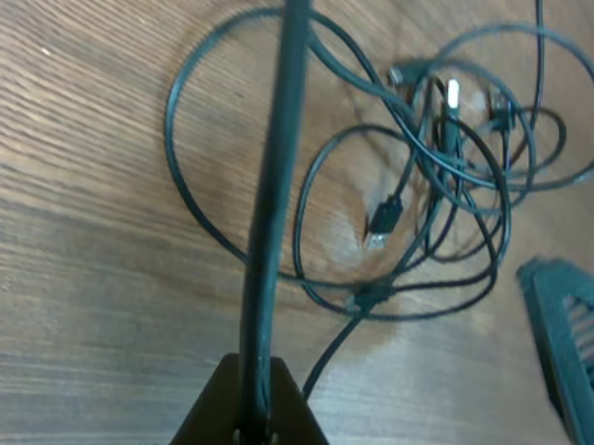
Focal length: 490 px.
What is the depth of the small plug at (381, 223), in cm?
28.4
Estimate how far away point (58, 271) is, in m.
0.174
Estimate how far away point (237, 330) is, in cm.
22.8
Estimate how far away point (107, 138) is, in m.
0.179
